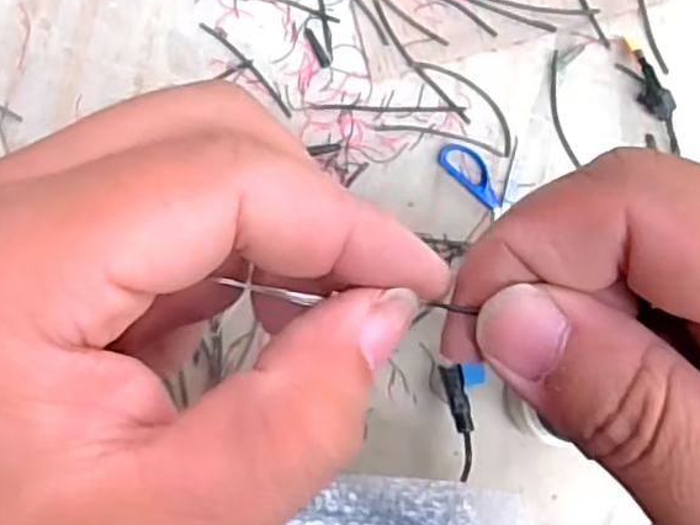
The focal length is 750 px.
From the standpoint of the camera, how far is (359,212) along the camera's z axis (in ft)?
0.40

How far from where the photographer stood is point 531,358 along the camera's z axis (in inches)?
5.12

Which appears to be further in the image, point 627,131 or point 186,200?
point 627,131

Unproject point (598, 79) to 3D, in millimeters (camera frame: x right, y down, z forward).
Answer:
(236, -176, 711)

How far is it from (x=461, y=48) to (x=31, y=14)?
387mm

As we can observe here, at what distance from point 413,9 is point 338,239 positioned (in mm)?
602

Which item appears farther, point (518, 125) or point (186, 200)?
point (518, 125)

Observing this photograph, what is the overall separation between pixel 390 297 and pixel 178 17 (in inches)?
23.35

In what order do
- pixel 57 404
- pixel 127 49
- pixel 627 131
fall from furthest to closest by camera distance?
pixel 627 131 → pixel 127 49 → pixel 57 404

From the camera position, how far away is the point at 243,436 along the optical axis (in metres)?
0.11

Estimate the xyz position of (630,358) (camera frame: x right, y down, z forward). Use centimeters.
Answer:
(4.5, 1.5, 12.4)

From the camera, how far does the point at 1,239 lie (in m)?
0.10

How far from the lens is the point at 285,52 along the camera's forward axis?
0.67m

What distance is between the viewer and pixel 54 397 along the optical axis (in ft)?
0.34

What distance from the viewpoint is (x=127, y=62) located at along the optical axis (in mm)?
654

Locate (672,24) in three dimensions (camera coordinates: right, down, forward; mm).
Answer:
(311, -231, 718)

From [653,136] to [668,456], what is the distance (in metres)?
0.67

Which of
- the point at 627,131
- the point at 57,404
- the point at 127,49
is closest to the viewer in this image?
the point at 57,404

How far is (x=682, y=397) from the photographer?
0.395 feet

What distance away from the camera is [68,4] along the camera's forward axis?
63.7 cm

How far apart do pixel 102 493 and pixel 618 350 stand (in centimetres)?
8.2

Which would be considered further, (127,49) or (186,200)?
(127,49)

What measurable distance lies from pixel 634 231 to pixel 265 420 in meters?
0.06
